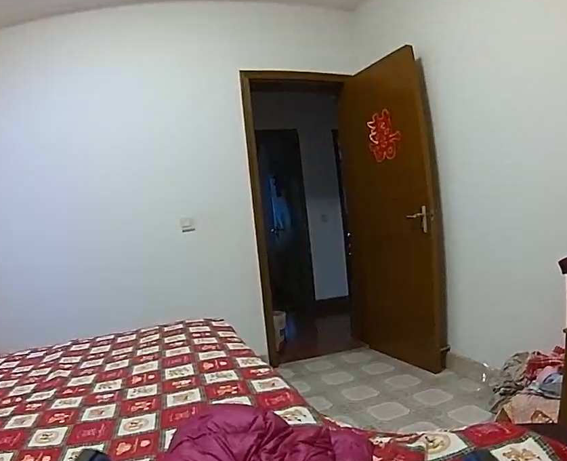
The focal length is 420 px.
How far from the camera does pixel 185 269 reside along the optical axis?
7.907 feet

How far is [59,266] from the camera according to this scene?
2.124 m

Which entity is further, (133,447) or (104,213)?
(104,213)

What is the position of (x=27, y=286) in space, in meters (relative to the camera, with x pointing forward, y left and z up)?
(2.037, 1.456, -0.238)

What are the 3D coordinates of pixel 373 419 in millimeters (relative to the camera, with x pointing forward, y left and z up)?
(1712, -417, -844)

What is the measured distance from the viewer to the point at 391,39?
239.4 cm

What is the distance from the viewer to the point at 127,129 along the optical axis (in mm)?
2323

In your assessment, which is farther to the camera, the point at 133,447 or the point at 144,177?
the point at 144,177

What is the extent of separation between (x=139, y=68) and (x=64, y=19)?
67.1cm

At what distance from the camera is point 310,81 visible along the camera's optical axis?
2.753 m

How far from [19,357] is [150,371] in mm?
700

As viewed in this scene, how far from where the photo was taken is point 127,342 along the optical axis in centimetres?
135.2

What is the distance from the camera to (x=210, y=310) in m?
2.444

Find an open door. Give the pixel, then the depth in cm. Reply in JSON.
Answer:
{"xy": [389, 210], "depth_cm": 250.3}

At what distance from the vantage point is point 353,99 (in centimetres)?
274.0

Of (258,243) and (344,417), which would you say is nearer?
(344,417)

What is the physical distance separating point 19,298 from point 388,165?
2298mm

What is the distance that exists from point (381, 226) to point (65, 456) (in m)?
2.323
